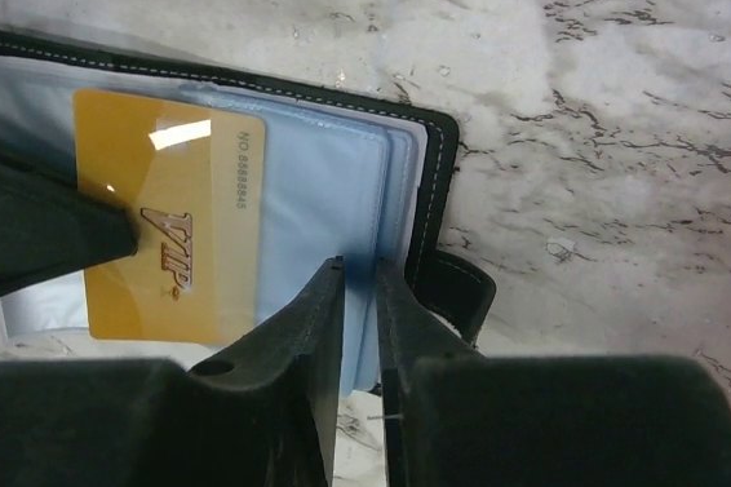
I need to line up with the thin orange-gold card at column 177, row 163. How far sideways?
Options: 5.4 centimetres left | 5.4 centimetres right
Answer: 5.4 centimetres left
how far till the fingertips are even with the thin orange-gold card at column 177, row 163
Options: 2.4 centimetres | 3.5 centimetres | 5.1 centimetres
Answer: 2.4 centimetres
